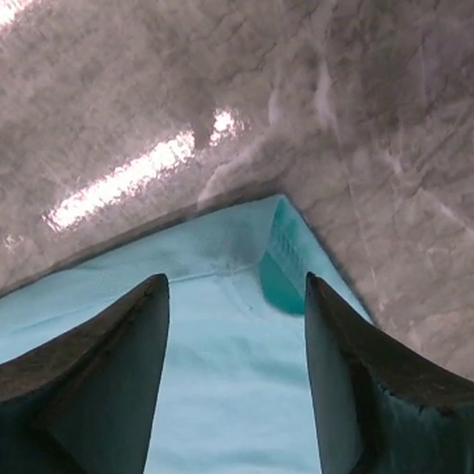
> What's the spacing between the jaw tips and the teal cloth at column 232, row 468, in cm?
19.0
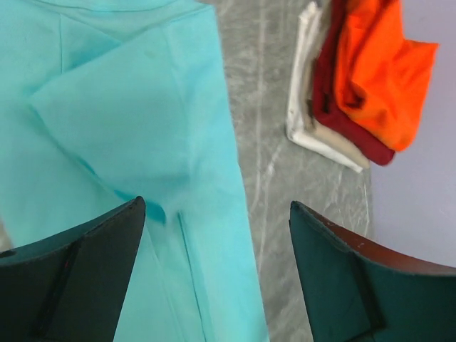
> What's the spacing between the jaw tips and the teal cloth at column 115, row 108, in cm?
16.5
